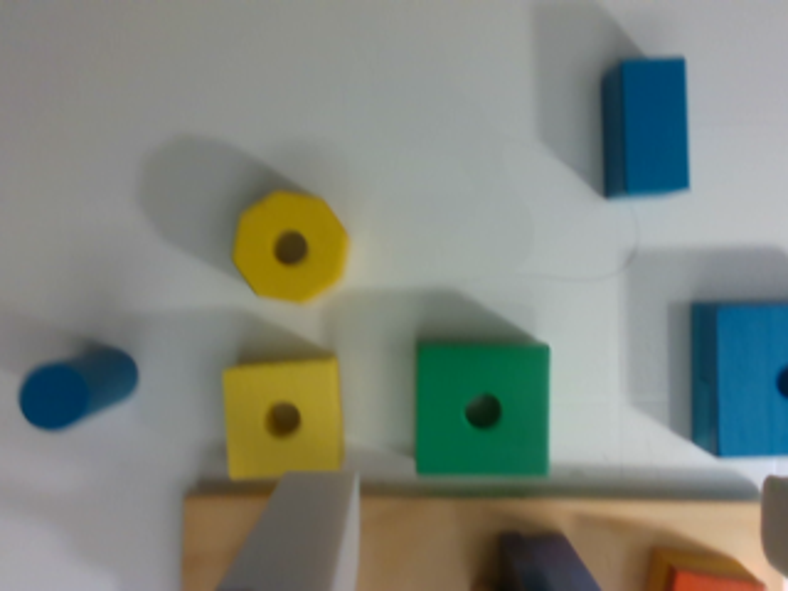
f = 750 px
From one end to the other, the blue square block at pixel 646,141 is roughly 59 millimeters.
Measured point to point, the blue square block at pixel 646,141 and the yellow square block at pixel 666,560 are 189 millimeters apart.
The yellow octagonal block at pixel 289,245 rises 31 millimeters from the table.
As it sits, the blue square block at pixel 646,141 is 28 millimeters tall.
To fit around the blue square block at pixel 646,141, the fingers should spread 36 millimeters.
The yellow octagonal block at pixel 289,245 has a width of 48 millimeters.
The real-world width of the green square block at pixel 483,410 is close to 58 millimeters.
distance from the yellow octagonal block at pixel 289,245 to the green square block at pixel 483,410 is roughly 120 millimeters
